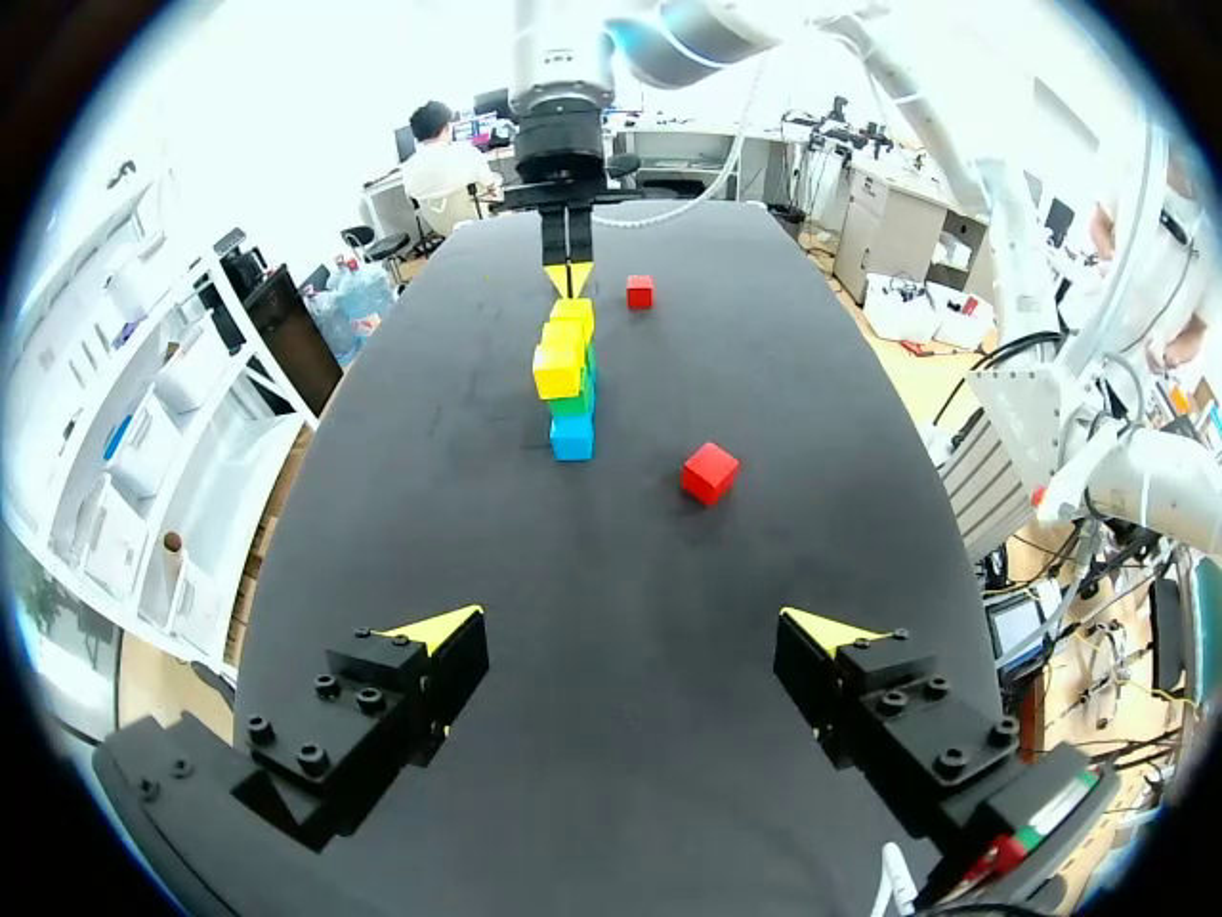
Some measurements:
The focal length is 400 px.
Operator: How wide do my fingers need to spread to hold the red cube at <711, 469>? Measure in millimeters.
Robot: About 36 millimeters across.
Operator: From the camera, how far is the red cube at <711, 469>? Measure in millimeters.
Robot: About 293 millimeters from the camera.
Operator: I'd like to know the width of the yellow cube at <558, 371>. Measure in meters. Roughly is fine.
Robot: Just about 0.03 meters.
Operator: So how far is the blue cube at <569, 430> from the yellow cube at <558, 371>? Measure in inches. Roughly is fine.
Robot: Close to 2 inches.
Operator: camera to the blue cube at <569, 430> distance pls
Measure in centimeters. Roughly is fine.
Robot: That's 32 centimeters.
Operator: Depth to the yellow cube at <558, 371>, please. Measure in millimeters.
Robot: Approximately 280 millimeters.
